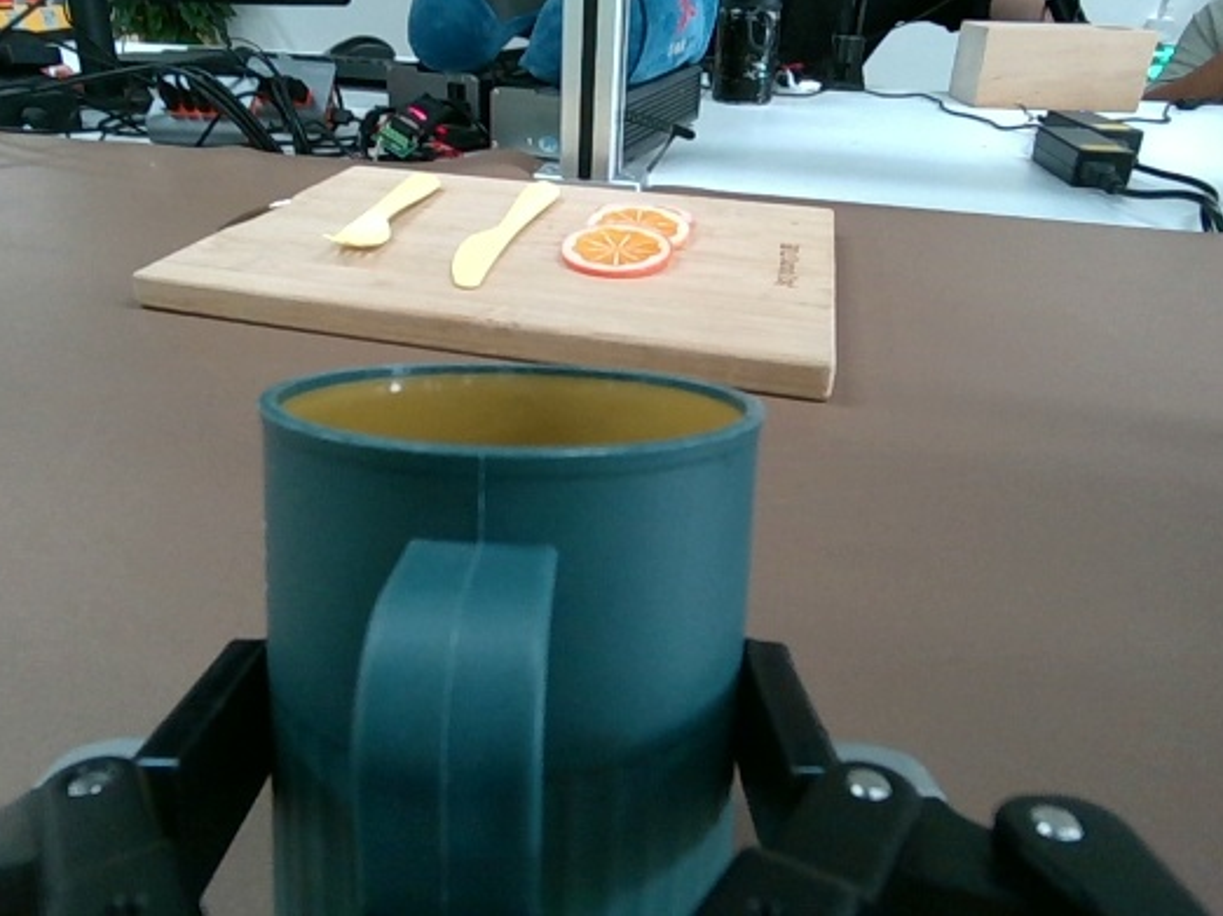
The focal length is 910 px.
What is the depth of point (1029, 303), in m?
0.471
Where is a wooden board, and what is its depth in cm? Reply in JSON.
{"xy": [739, 312], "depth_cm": 40.8}
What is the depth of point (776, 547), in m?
0.278
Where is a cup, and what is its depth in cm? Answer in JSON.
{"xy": [511, 542], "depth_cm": 11.1}
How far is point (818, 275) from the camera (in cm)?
45.5
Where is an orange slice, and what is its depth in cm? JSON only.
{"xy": [598, 249], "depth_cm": 46.5}
